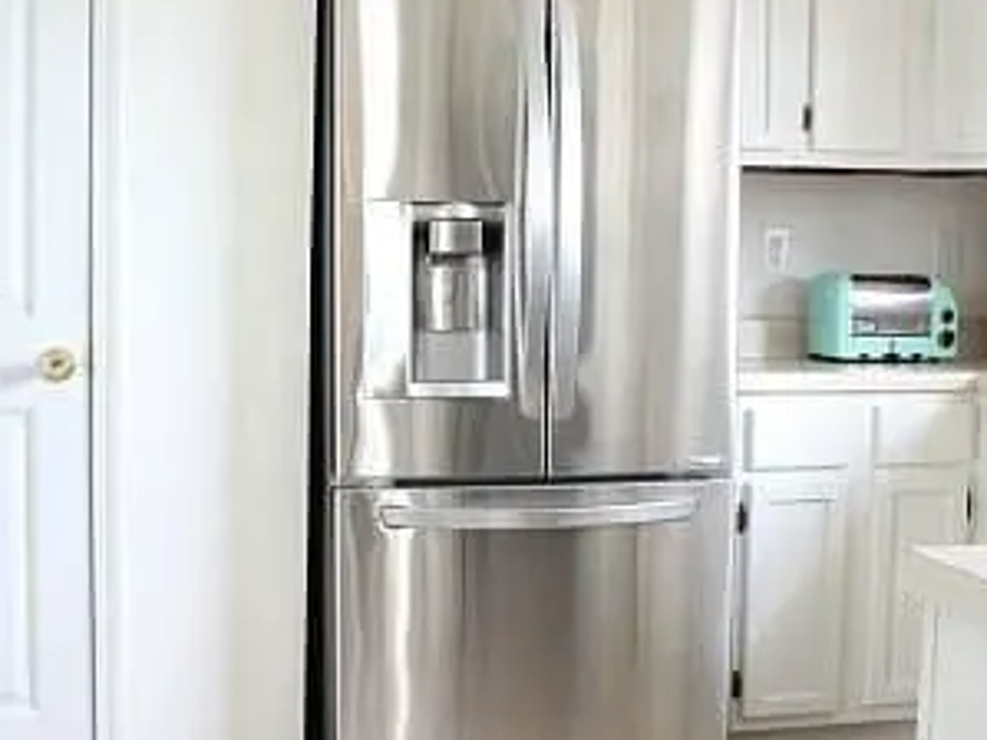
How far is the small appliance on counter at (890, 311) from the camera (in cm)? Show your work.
Opposite edges: (804, 316), (959, 319)
Actual size ≈ 38.6 cm
Size in pixels = √((959 − 804)² + (319 − 316)²) = 155 px
Focal length ≈ 1530 px
Depth = focal length × actual size / size in pixels = 1530 × 38.6 / 155 = 381.0 cm
